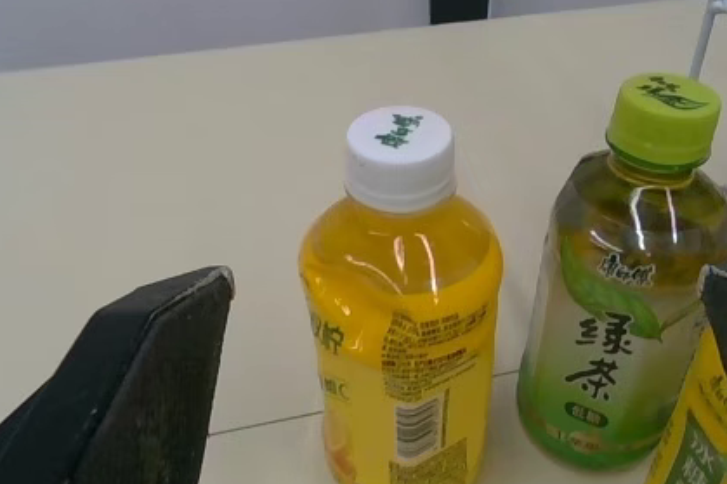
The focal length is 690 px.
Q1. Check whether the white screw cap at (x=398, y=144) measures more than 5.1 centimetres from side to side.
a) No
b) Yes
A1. a

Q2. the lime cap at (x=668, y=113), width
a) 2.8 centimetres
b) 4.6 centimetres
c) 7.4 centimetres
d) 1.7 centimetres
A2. a

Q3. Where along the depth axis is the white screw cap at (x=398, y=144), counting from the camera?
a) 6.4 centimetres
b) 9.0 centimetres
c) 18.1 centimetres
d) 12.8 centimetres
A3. c

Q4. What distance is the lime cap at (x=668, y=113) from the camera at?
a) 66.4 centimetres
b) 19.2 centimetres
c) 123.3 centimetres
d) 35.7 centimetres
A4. b

